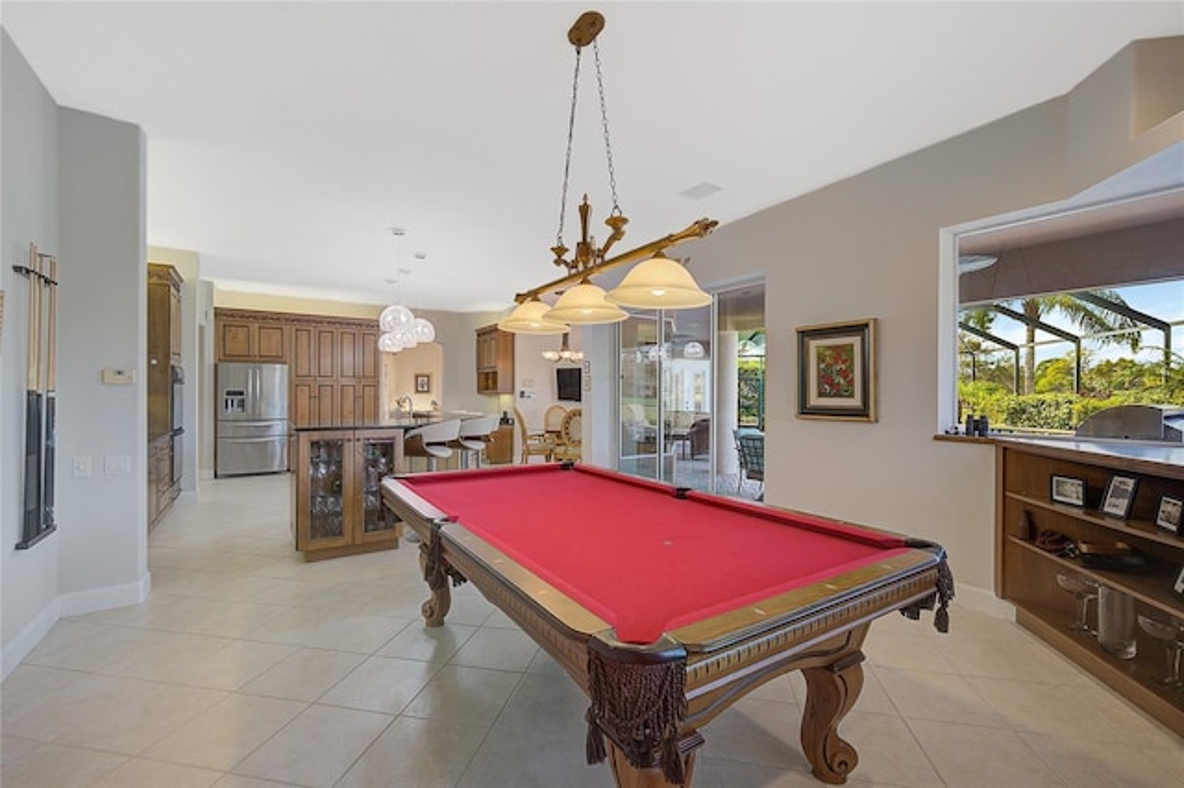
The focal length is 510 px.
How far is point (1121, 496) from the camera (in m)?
2.362
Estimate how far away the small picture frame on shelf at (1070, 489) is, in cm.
262.1
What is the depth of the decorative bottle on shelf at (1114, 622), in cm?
241.8
